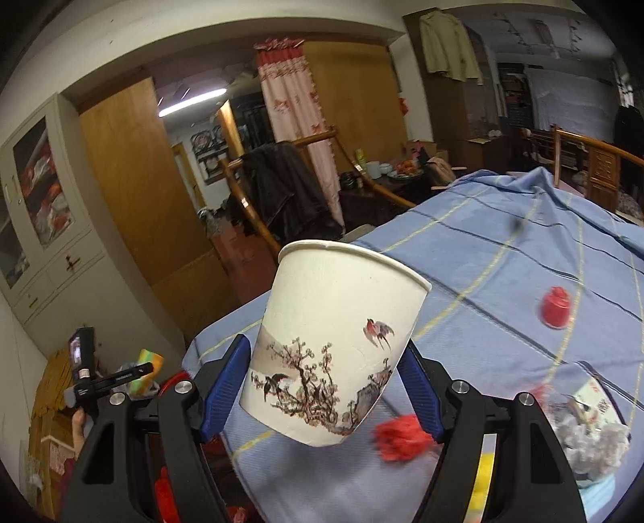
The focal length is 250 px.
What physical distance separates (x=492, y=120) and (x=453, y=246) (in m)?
2.829

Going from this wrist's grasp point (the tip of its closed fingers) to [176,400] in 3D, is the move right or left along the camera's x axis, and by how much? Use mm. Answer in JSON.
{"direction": "left", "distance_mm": 50}

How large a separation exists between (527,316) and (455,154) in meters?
2.253

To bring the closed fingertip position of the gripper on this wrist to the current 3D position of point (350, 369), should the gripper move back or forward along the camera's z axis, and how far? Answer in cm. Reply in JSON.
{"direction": "back", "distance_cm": 4.3}

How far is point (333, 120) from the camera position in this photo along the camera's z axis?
1712 mm

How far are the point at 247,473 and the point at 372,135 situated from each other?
237.2 cm

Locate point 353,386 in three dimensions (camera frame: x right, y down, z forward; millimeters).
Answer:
(11, 42, 86)

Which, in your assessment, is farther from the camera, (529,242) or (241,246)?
(241,246)

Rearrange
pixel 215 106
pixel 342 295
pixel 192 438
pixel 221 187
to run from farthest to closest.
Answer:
pixel 221 187, pixel 215 106, pixel 342 295, pixel 192 438

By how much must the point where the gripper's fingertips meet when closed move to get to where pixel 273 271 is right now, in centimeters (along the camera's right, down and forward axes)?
(-49.9, -6.3, 227.6)

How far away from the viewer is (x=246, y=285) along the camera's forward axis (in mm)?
2303

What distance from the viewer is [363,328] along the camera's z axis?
87mm

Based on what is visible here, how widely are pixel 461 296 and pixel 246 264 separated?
2618mm

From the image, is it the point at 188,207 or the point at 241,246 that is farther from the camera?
the point at 241,246

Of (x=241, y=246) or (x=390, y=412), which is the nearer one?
(x=390, y=412)

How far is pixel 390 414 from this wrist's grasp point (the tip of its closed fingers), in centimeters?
13.1

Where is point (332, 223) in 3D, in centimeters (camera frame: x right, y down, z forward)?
(3.6, -21.6, 103.6)

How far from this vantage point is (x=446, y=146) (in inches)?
75.44

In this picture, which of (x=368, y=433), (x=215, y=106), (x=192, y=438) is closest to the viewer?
(x=192, y=438)

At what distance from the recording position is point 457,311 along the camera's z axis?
27.4 centimetres

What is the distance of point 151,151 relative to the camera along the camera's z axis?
1.097 metres

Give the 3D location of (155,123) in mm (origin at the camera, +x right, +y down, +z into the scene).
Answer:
(-1025, -919, 1038)

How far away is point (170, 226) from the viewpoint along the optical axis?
4.416 feet

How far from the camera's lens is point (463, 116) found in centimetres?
162.9

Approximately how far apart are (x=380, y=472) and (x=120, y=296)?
134.8 centimetres

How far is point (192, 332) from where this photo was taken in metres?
1.643

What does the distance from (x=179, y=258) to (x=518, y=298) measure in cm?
171.2
